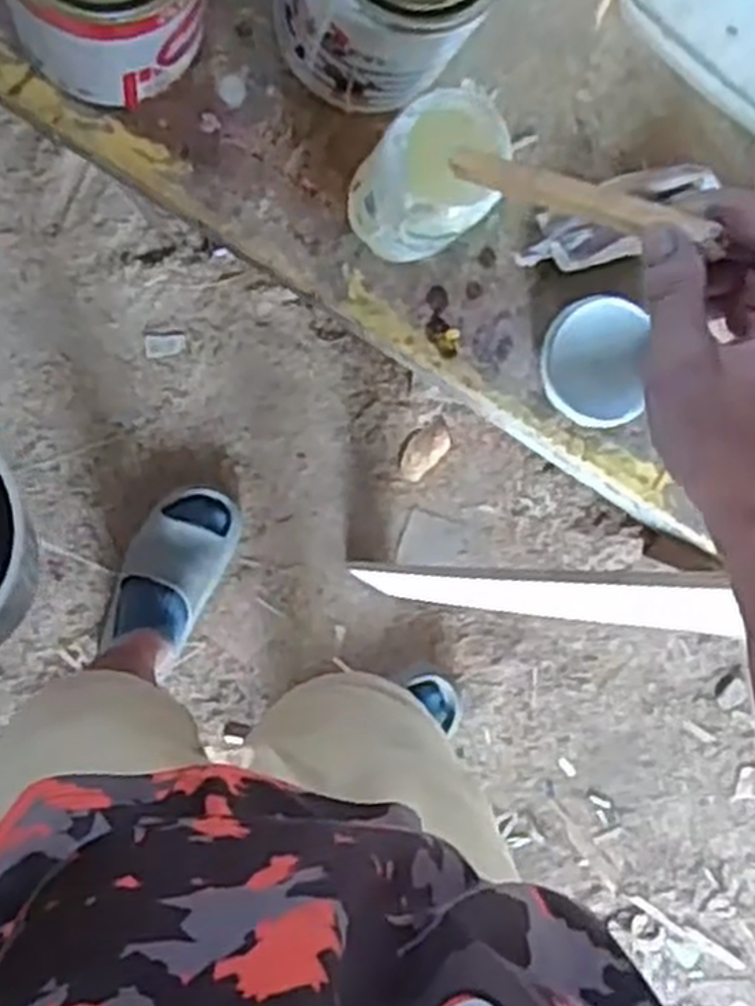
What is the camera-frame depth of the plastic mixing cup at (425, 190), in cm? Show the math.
Edge pixels: (361, 244), (497, 108)
Physical size parallel to the image plane: about 10.6 cm
Size in the image = sqrt((497 - 361)^2 + (244 - 108)^2) = 192 px
Focal length: about 1060 px
Distance = focal length * physical size / size in the image = 1060 * 10.6 / 192 = 58.5 cm
